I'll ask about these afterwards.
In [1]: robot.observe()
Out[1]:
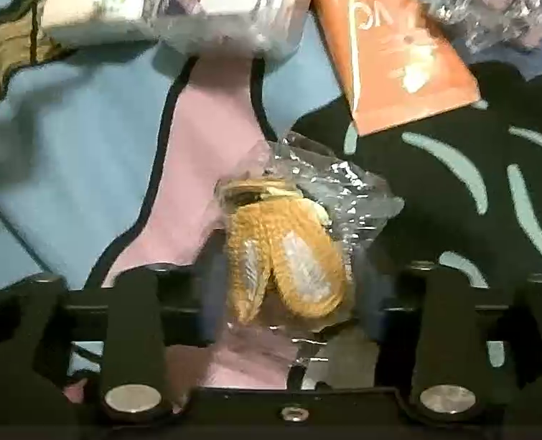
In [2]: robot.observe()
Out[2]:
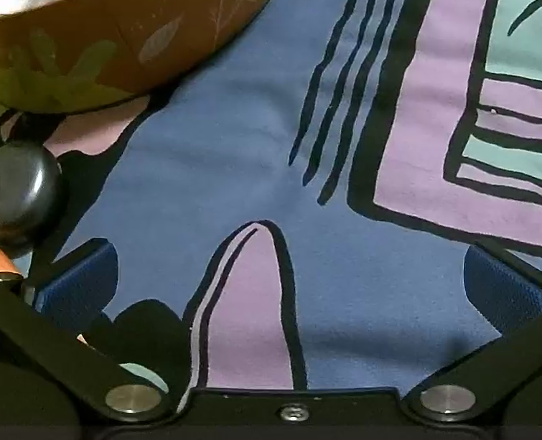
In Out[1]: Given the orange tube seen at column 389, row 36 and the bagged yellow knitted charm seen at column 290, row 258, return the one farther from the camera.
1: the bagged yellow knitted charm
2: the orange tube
2
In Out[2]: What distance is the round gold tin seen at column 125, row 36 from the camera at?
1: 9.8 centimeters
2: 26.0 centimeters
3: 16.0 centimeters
2
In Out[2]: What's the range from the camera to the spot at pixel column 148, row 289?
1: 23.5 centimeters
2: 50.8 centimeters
1
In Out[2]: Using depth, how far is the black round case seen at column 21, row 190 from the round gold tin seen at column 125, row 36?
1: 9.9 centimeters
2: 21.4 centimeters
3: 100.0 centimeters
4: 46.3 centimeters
1
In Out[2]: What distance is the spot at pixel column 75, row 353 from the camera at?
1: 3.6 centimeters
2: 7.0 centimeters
2
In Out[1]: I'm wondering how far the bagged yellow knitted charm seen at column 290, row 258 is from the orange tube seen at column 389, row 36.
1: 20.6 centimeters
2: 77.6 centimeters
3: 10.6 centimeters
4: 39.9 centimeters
3
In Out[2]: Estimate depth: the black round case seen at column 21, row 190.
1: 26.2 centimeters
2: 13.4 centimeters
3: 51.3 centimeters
1
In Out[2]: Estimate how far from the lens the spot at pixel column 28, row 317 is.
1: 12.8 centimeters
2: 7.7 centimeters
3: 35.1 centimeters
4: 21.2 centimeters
2
